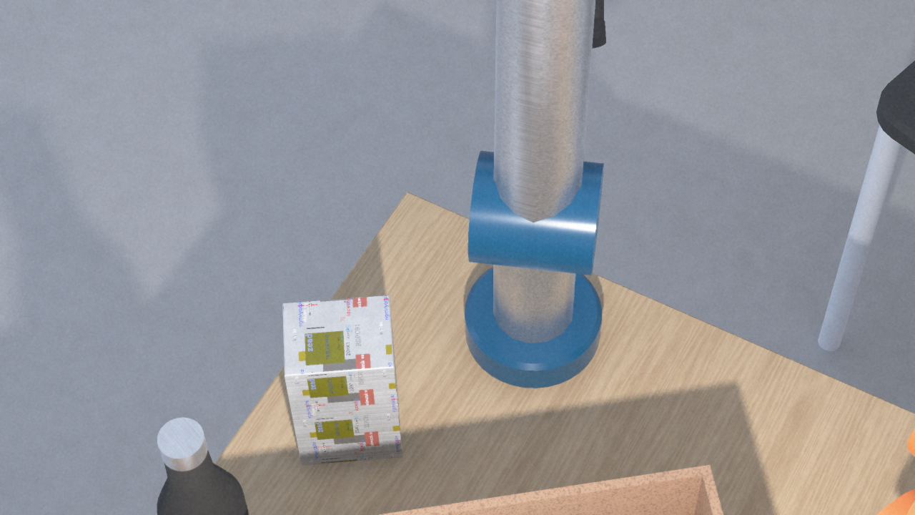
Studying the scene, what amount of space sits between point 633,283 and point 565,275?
944 mm

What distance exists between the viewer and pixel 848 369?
2.170 metres

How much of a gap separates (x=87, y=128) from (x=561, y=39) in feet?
4.666

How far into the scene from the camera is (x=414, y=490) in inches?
53.03

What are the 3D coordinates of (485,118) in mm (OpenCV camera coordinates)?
(39, -193, 2411)

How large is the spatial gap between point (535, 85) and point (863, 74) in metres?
1.406

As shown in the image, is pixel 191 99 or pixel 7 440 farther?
pixel 191 99

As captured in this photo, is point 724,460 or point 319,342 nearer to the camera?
point 319,342

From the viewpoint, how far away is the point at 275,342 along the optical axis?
2.207 meters

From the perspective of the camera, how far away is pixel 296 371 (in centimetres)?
125.1

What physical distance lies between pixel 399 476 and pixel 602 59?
1.229m

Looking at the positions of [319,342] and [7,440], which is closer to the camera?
[319,342]

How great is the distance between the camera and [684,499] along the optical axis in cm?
118.6

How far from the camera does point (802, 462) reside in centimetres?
135.5

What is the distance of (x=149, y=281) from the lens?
2265 mm

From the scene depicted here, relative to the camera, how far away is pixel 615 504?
1.175m

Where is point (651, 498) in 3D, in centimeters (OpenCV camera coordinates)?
(13.1, 16.2, 117.6)
